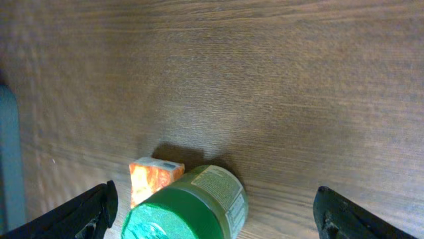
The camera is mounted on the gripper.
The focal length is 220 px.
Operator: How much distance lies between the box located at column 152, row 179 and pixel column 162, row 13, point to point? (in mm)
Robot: Going straight from the box located at column 152, row 179 to pixel column 162, row 13 covers 162 millimeters.
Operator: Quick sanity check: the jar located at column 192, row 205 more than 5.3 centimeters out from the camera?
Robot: Yep.
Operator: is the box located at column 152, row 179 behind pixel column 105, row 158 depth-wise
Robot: Nope.
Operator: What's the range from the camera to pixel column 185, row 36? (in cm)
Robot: Pixel column 185, row 36 lies at roughly 20.4 centimeters from the camera.
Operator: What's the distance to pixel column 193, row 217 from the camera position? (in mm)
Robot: In camera coordinates, pixel column 193, row 217 has a depth of 123 millimeters.
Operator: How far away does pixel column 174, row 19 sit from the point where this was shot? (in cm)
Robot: Pixel column 174, row 19 has a depth from the camera of 20.7 centimeters.
